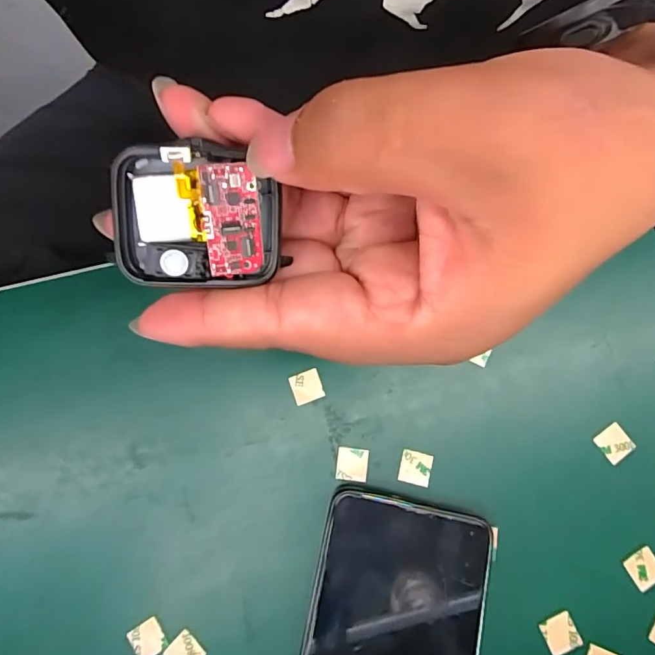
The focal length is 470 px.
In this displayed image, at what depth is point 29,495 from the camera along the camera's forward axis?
24.6 centimetres

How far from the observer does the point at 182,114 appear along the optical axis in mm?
118

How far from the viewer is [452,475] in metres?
0.240

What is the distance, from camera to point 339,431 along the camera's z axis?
0.804 feet

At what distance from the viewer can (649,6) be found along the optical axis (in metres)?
0.115

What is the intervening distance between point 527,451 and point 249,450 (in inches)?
5.56

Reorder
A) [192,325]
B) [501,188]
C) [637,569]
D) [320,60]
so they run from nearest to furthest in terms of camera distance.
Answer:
[501,188], [192,325], [320,60], [637,569]

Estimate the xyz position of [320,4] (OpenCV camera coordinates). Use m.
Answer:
(-0.003, -0.134, 0.184)

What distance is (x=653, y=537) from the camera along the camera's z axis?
0.772 feet

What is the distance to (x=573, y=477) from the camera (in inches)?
9.52

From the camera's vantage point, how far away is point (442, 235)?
11.0 centimetres

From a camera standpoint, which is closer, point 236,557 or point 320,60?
point 320,60

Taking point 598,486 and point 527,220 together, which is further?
point 598,486

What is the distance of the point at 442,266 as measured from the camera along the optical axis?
111 millimetres

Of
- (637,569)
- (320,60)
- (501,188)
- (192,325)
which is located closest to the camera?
(501,188)

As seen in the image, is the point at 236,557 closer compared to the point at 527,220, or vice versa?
the point at 527,220

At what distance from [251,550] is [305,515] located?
31mm

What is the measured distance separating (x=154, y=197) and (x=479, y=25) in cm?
15.4

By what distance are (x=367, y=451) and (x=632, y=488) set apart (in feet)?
0.436

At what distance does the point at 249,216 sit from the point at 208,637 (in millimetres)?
212

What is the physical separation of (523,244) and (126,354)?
21.8 centimetres

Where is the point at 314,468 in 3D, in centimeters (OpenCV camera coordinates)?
(-0.7, 7.0, 24.3)

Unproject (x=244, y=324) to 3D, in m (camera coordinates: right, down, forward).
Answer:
(-0.022, -0.001, 0.124)
